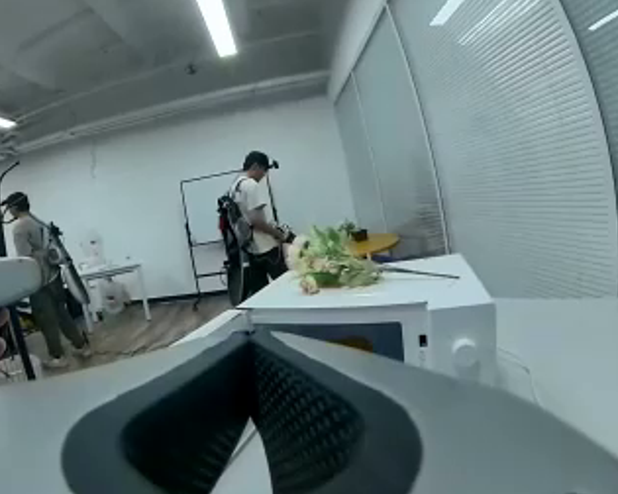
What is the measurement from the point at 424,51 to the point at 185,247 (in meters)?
4.14

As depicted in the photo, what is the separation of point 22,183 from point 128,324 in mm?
3647

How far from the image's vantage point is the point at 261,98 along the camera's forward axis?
4.14 m

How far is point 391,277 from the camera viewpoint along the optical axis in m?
0.66

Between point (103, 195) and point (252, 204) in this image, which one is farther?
point (103, 195)

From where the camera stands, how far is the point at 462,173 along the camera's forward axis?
166.3 centimetres

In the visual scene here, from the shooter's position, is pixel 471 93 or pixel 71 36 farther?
pixel 71 36

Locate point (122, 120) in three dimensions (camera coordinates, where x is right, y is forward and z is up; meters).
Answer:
(-2.760, 3.589, 1.856)

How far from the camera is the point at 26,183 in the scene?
13.156ft

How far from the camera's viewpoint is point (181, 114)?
4.09 m

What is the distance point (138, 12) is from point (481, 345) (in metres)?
4.43

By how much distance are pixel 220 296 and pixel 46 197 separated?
3816mm

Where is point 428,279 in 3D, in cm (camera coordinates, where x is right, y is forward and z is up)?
(24.7, 61.6, -7.0)

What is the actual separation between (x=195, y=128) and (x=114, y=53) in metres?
1.77

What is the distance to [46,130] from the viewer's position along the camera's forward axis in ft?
11.96

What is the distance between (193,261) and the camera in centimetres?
453.7

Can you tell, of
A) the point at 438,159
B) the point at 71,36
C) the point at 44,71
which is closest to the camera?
the point at 438,159

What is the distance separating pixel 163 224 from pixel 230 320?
4.40m

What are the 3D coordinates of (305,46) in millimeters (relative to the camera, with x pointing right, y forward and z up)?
(42, 3829, 2977)

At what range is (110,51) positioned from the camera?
3.15 m

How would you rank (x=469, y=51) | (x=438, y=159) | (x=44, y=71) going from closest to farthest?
(x=469, y=51) < (x=438, y=159) < (x=44, y=71)

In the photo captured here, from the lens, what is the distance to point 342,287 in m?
0.65
